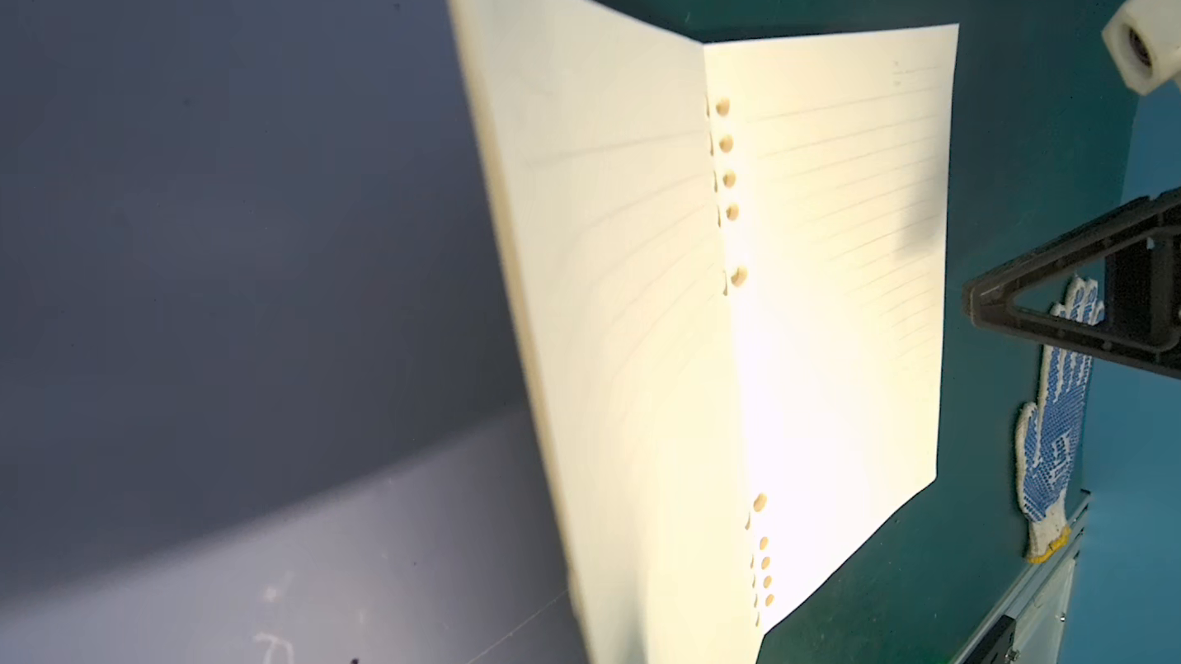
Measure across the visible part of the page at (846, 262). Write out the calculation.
True size ≈ 21.4 cm
Edges: (830, 35), (867, 537)
Size in the image = √((867 − 830)² + (537 − 35)²) = 503 px
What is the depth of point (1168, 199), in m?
0.20
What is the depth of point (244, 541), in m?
0.11
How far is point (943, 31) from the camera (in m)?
0.23
